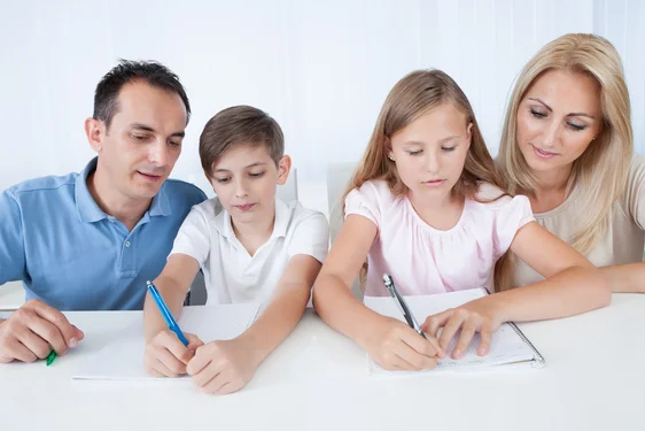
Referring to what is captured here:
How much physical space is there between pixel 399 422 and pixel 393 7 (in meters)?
3.47

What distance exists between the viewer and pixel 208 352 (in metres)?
0.85

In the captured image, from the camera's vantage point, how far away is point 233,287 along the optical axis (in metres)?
1.47

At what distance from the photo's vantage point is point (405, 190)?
1.42 m

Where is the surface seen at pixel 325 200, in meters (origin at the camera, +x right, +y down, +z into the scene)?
(0.01, -0.05, 2.06)

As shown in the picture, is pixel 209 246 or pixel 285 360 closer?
pixel 285 360

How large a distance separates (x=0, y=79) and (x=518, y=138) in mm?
3505

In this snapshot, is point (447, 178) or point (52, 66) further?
point (52, 66)

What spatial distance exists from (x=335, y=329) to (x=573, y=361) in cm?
37

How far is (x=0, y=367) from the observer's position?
932 millimetres

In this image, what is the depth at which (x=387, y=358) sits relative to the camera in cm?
86

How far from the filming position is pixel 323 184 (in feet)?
7.44

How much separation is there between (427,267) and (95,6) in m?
3.22

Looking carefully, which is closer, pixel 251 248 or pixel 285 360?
pixel 285 360

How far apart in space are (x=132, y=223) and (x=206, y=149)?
278mm

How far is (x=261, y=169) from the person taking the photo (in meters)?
1.40

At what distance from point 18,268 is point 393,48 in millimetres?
2933

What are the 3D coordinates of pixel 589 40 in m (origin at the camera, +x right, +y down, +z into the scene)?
(0.61, -0.40, 1.39)

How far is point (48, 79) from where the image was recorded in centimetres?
386

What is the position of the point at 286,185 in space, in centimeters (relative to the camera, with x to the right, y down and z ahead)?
(-11, -9, 183)

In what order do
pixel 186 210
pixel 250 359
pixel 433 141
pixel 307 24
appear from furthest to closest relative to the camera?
pixel 307 24
pixel 186 210
pixel 433 141
pixel 250 359

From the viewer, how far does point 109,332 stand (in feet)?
3.46

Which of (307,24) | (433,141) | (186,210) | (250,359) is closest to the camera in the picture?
(250,359)
